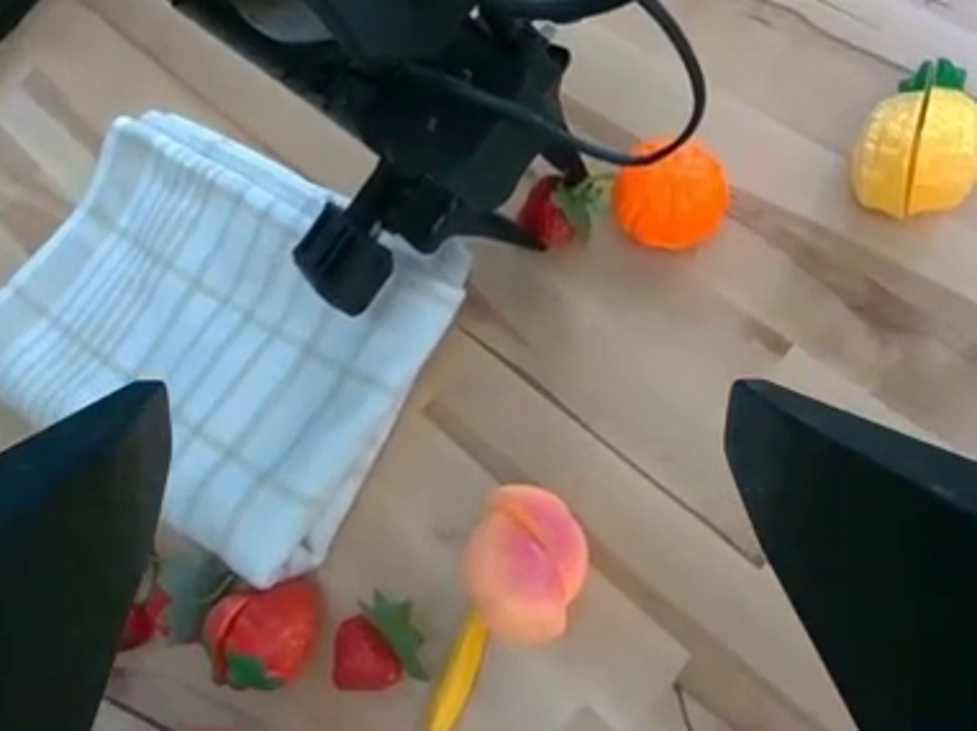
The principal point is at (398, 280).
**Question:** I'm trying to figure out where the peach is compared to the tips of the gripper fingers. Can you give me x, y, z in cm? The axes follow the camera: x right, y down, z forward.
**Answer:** (4.2, 9.2, 22.3)

